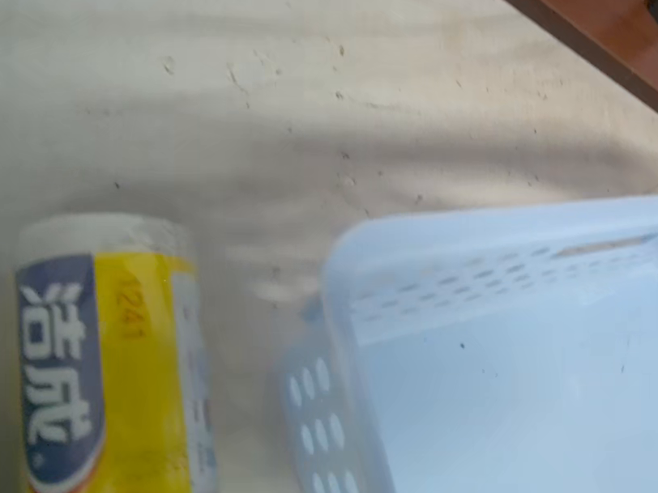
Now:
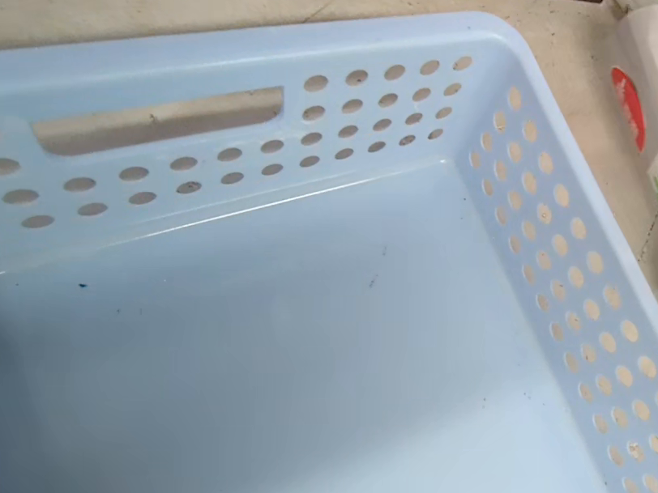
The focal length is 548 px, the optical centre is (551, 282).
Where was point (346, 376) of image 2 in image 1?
out of view
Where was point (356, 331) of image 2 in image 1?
out of view
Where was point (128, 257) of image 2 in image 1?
[602, 288]
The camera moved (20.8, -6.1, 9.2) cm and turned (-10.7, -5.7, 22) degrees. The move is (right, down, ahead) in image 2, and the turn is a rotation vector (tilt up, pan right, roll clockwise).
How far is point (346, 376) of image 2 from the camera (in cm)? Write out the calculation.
In image 1: out of view, so can't triangulate
Depth by eye ≈ 22.9 cm
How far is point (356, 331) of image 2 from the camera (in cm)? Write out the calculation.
In image 1: out of view, so can't triangulate
Depth by eye ≈ 23.7 cm
